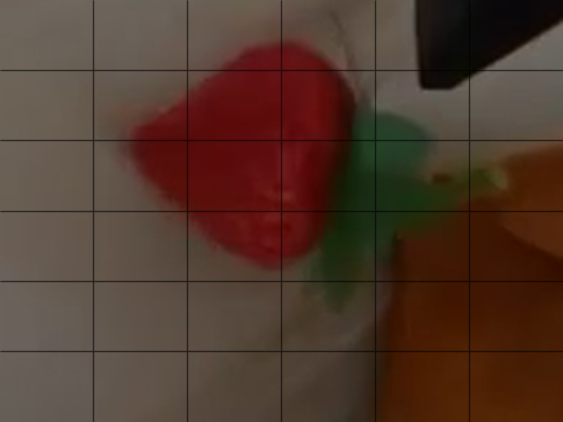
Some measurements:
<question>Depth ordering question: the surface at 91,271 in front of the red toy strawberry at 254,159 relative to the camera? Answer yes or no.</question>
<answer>no</answer>
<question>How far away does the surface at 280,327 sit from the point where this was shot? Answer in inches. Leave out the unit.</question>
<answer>5.8</answer>
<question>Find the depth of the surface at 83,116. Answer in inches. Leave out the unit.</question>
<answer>6.1</answer>
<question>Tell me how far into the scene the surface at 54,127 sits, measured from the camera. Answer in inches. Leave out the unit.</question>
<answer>6.1</answer>
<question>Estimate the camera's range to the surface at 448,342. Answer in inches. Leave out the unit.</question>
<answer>5.5</answer>
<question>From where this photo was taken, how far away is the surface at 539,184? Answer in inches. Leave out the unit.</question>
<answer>5.1</answer>
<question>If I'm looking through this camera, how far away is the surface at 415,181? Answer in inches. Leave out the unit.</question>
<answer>5.3</answer>
